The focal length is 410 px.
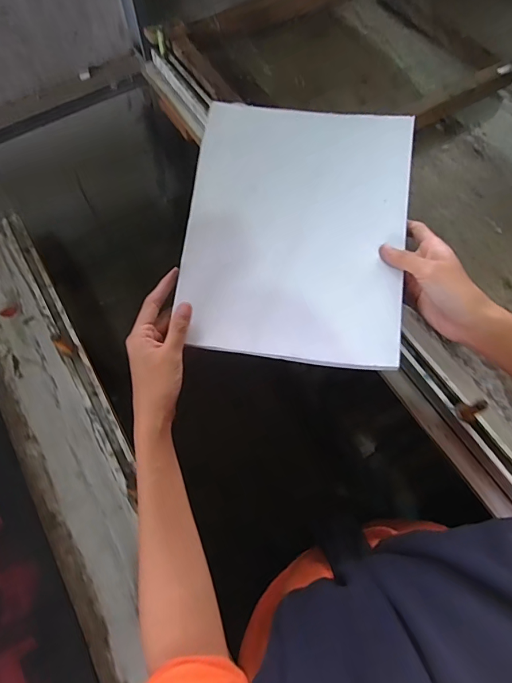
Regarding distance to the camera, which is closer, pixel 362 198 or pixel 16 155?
pixel 362 198

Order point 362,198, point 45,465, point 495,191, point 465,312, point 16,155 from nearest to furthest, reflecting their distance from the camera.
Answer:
point 465,312
point 362,198
point 45,465
point 495,191
point 16,155

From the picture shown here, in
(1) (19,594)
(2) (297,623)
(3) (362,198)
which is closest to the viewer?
(2) (297,623)

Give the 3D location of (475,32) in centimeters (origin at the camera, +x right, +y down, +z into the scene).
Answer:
(41.4, -58.6, 77.6)

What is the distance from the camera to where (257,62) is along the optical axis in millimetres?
752

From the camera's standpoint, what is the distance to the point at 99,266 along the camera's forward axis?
4.489ft

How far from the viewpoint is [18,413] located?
1.834 ft

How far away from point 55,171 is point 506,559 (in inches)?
51.74

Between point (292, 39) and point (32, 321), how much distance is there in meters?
0.710

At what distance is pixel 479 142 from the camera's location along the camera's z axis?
70.4 cm

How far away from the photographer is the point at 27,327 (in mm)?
609

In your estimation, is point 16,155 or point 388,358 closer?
point 388,358

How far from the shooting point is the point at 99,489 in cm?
53.0

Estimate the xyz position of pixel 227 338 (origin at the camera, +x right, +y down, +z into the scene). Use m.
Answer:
(-0.028, -0.003, 0.394)

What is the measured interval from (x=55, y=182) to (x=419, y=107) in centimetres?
99.2

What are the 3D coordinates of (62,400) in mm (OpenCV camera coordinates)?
(-270, 82, 567)

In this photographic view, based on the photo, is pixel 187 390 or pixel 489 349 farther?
pixel 187 390

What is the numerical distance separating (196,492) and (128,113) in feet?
3.404

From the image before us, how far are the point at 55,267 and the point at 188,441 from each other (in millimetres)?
957

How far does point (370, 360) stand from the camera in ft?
1.255

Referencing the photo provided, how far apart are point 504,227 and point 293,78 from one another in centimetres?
45.1

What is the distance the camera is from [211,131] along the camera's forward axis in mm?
425

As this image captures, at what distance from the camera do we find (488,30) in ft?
2.566
